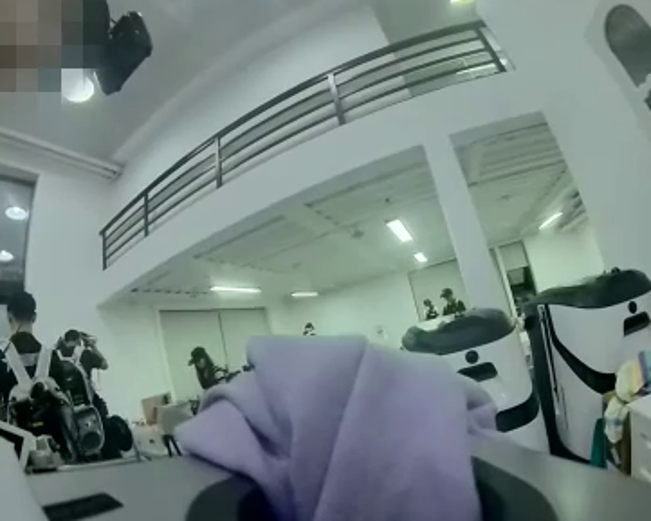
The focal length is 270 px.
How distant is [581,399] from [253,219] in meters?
2.93

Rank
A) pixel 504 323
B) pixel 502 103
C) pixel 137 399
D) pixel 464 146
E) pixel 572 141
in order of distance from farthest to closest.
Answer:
1. pixel 137 399
2. pixel 464 146
3. pixel 502 103
4. pixel 572 141
5. pixel 504 323

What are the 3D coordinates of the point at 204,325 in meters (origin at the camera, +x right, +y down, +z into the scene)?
(-2.981, 1.523, 6.488)

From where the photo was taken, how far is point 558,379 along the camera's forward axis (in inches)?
38.34

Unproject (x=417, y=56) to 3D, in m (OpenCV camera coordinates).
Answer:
(0.823, -2.061, 2.322)

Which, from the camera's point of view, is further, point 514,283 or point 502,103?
point 514,283

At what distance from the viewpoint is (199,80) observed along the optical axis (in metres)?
3.84

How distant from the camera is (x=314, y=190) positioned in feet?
8.13

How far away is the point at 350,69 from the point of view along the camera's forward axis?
2.64 meters

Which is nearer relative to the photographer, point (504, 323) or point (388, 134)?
point (504, 323)

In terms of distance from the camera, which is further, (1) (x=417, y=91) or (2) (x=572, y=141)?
(1) (x=417, y=91)

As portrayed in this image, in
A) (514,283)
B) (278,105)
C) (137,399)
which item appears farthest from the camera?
(514,283)

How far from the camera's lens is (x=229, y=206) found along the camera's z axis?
280.7 centimetres

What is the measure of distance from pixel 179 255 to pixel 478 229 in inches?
126.58

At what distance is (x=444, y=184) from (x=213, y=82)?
3.87 m

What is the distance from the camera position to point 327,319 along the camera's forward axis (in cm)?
769.0

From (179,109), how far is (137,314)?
3.82m

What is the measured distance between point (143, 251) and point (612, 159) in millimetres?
4798

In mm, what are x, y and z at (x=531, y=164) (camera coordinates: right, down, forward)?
(2590, -1323, 2861)

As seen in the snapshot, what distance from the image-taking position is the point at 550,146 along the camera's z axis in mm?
2478

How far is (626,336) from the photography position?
69.6 centimetres

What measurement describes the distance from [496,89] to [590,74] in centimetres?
89.2

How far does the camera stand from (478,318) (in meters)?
0.99
